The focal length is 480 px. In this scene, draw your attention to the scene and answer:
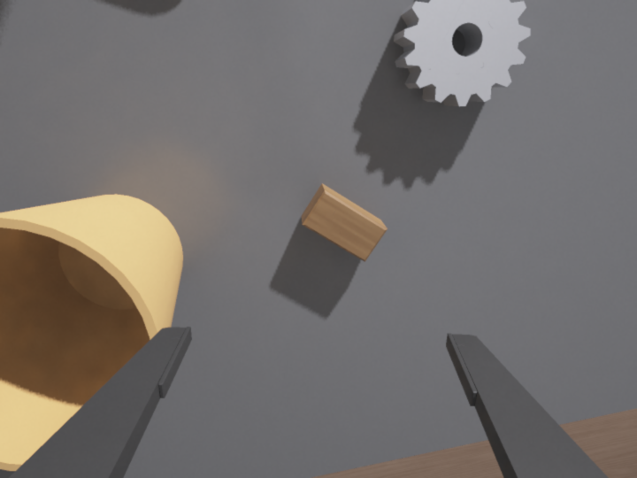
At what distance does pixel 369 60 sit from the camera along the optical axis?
229mm

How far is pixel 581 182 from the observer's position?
0.25m

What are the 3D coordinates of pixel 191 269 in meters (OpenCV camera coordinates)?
(-0.067, 0.016, 0.254)

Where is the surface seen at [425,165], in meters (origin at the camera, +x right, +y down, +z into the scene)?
(0.055, -0.037, 0.245)

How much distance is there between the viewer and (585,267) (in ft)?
0.88

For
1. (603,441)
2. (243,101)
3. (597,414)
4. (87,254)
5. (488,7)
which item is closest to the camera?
(87,254)

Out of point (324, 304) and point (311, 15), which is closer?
point (311, 15)

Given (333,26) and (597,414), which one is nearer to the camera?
(333,26)

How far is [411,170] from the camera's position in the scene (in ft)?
0.81

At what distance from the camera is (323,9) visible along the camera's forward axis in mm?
221

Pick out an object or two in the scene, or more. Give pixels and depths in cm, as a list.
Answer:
- gear (482, 48): 21.0 cm
- cup (76, 307): 24.2 cm
- block (343, 222): 23.1 cm

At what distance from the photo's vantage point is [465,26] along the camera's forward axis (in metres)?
0.22

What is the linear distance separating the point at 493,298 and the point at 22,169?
0.836 ft

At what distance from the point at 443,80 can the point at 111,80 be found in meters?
0.15

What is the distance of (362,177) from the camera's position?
0.24m

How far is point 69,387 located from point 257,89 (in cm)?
15.6

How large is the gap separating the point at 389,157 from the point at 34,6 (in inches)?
6.97

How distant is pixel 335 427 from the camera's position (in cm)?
28.9
